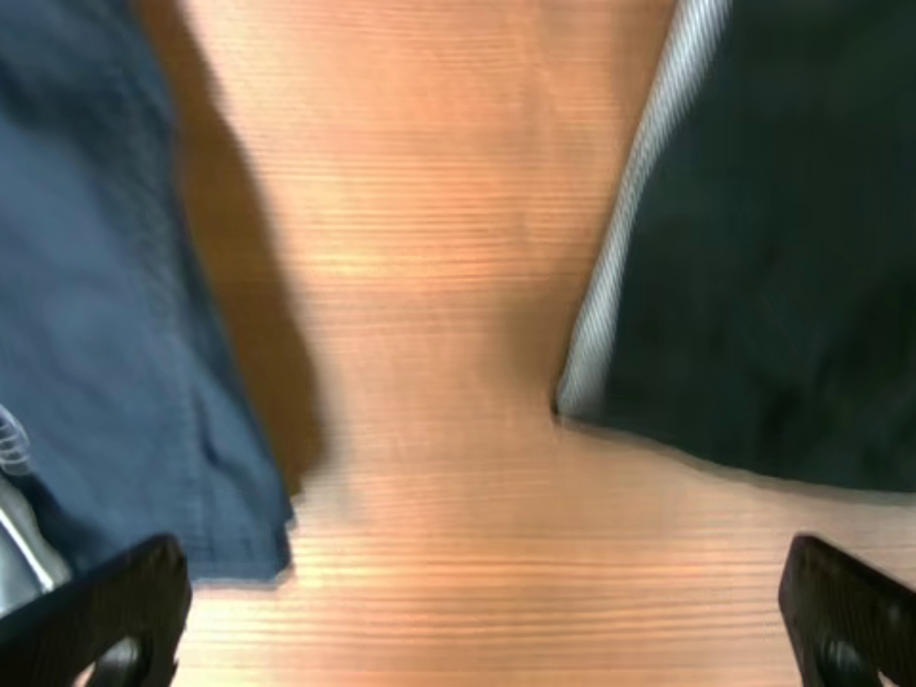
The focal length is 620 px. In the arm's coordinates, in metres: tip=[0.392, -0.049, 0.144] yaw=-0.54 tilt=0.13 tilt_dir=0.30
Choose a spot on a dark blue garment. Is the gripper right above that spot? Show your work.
Dark blue garment: pixel (37, 260)
Going straight down, the gripper lands at: (452, 292)
Error right in the image ≈ -0.115 m
Error up in the image ≈ 0.027 m
Image right, in the arm's axes = (cos(yaw), sin(yaw)) = (cos(-0.54), sin(-0.54)) = (0.858, -0.514)
Image up, in the arm's axes = (-sin(yaw), cos(yaw)) = (0.514, 0.858)
Move = error right × image right + error up × image up = -0.115 × (0.858, -0.514) + 0.027 × (0.514, 0.858) = (-0.085, 0.082) m
New position = tip + move = (0.392, -0.049) + (-0.085, 0.082) = (0.307, 0.033) m
Length of the move = √((-0.085)² + 0.082²) = 0.118 m
Lined up (within 0.02 m)? 0.118 ≥ 0.02, so no
